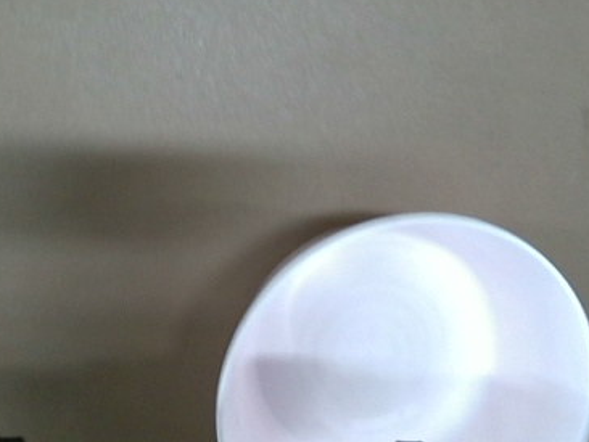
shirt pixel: No shirt visible.
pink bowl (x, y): <407, 396>
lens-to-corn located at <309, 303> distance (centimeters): Corn not visible.
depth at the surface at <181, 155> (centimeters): 19.2
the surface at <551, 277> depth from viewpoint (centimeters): 19.3
